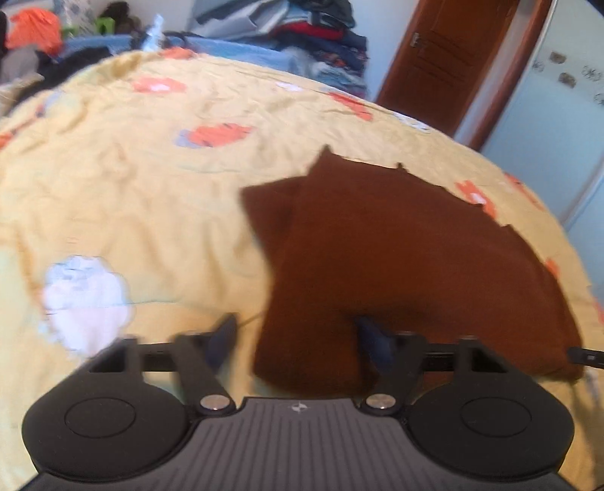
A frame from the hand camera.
How far into the scene is point <459, 121>, counting from the camera? A rough figure will do. Write numbers in words. Two hundred twenty-nine centimetres
does point <227, 16> exceed 80 centimetres in distance from the camera Yes
More than 6 centimetres between the camera and point <109, 318>? Yes
Point <357, 179> — depth? A rough figure will do. Write numbers in words. Twenty-eight centimetres
What distance is point <224, 473> from the camera at? A rough figure will do. Write numbers in words. Four centimetres
